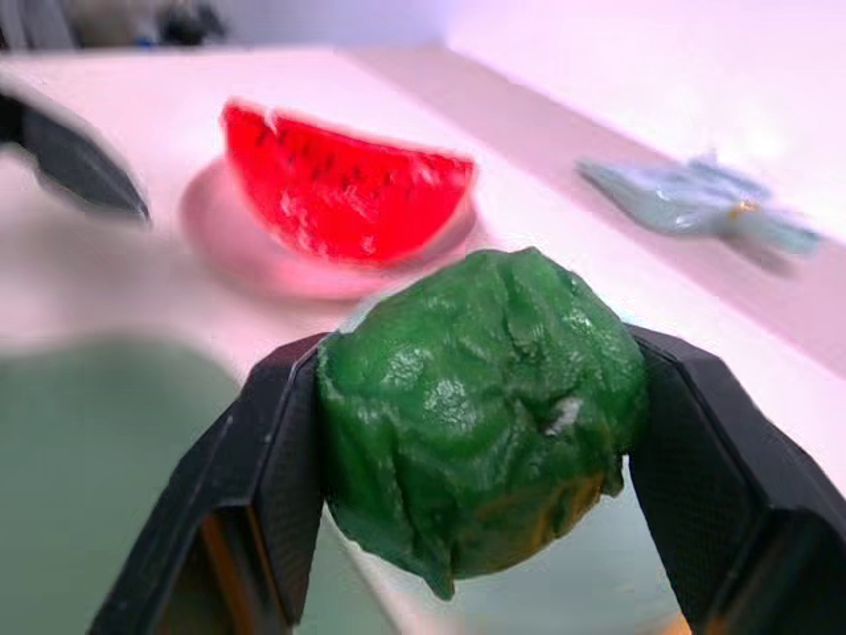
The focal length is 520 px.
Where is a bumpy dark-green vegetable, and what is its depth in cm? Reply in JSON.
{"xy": [483, 402], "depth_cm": 7.0}
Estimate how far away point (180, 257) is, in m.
0.325
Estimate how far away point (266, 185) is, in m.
0.315
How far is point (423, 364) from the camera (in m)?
0.073
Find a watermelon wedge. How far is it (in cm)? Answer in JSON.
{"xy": [341, 197], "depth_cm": 32.6}
